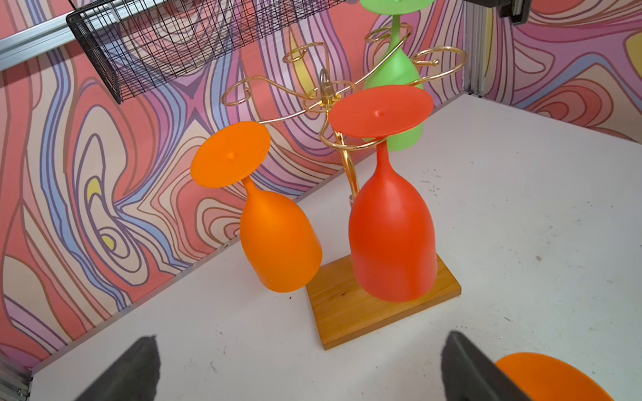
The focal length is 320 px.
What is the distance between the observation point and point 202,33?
50.9cm

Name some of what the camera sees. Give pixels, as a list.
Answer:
- wine glass rack (356,304)

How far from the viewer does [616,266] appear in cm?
48.4

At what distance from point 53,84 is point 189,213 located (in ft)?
1.015

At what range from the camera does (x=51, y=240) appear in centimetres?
51.5

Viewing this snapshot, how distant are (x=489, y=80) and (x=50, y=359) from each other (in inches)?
46.31

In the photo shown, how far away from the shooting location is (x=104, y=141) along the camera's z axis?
0.498 metres

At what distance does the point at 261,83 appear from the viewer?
60.5 cm

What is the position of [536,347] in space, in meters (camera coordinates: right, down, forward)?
(0.263, 0.168, 0.437)

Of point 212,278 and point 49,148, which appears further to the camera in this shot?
point 212,278

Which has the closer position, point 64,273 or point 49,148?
point 49,148

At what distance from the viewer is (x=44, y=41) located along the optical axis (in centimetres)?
38.3

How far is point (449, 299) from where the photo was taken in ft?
1.634

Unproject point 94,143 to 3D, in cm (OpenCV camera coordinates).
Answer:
(-37.8, -8.8, 49.1)

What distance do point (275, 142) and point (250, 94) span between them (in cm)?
11.9

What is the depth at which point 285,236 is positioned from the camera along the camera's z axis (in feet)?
1.088

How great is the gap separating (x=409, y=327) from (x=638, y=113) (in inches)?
23.68
